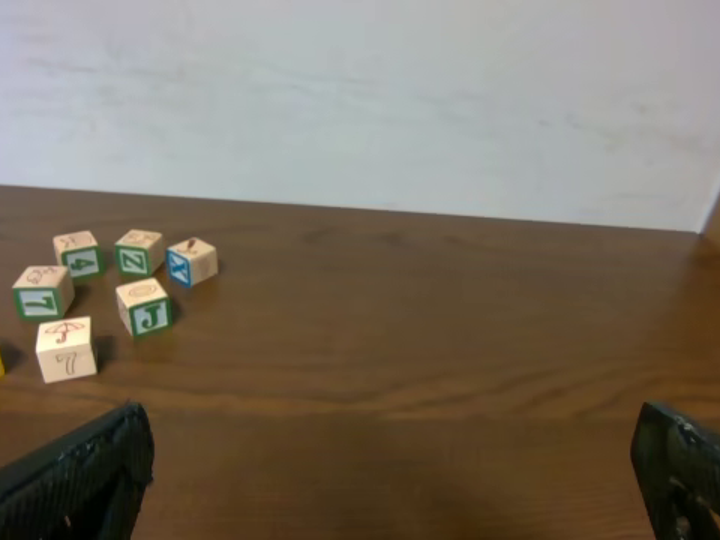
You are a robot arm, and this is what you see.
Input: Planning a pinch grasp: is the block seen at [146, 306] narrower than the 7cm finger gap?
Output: yes
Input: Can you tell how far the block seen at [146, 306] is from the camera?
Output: about 35.7cm
